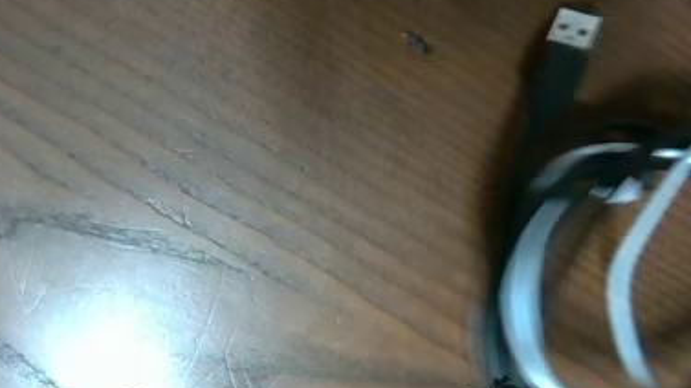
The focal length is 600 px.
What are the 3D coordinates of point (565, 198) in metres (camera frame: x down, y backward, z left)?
(0.002, -0.203, -0.073)

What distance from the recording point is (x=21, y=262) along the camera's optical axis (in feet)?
0.60

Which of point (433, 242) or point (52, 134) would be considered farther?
point (433, 242)

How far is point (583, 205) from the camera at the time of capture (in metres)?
0.21

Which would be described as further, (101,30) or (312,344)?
(312,344)

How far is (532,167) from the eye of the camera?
20.2 cm

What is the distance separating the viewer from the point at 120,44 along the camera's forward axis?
6.79 inches

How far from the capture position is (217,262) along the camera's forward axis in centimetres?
19.3

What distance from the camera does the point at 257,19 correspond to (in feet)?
0.58

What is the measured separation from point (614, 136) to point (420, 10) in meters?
0.08

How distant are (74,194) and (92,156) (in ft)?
0.04

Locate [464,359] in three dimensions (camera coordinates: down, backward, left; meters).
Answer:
(0.060, -0.216, -0.043)

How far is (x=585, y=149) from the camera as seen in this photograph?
20.2 cm

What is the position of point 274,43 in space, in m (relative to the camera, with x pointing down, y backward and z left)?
(-0.045, -0.179, 0.022)

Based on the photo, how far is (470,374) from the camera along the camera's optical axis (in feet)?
0.72

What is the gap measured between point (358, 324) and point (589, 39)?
12.0 cm

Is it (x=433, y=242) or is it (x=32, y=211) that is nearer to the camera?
(x=32, y=211)

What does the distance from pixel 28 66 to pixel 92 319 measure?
8.2cm

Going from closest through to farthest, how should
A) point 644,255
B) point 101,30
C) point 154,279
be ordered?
1. point 101,30
2. point 154,279
3. point 644,255

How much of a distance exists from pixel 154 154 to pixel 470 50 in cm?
10.3

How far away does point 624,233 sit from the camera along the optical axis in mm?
214

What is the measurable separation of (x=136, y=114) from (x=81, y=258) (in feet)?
0.17

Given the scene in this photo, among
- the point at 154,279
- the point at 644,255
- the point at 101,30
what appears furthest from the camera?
the point at 644,255
